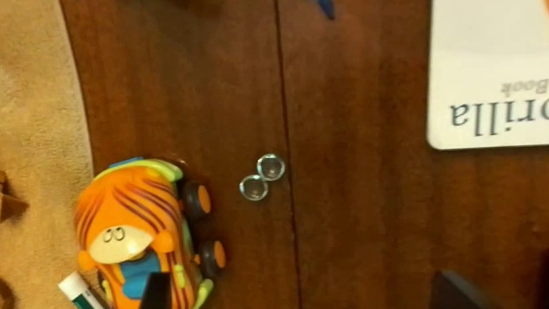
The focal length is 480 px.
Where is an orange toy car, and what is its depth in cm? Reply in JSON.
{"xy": [131, 228], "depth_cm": 31.0}
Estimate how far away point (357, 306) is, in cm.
35.2
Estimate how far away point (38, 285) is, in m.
0.409
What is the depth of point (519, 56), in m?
0.274
